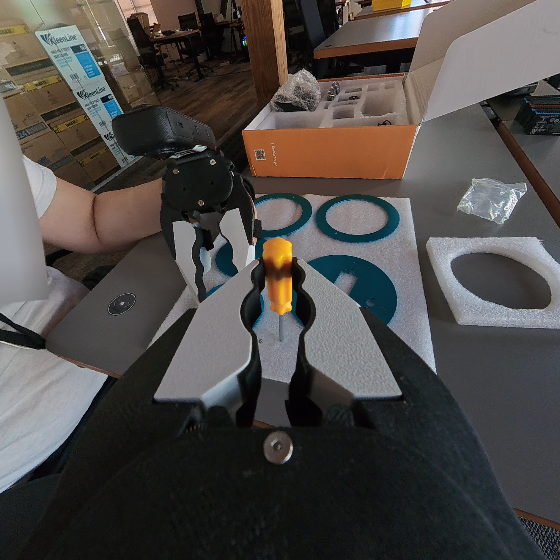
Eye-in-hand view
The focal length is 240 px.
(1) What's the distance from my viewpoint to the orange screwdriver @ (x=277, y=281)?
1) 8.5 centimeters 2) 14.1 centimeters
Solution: 2) 14.1 centimeters
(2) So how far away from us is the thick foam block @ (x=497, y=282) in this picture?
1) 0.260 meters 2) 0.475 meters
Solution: 1) 0.260 meters
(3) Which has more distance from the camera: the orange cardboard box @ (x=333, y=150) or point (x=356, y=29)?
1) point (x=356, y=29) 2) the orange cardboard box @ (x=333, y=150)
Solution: 1) point (x=356, y=29)
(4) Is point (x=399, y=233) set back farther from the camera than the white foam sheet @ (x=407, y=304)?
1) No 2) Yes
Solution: 2) Yes
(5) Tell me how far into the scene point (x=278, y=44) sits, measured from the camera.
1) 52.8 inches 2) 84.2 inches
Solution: 2) 84.2 inches
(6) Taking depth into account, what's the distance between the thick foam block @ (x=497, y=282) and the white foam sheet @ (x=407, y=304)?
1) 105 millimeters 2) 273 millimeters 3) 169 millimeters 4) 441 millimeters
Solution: 1) 105 millimeters
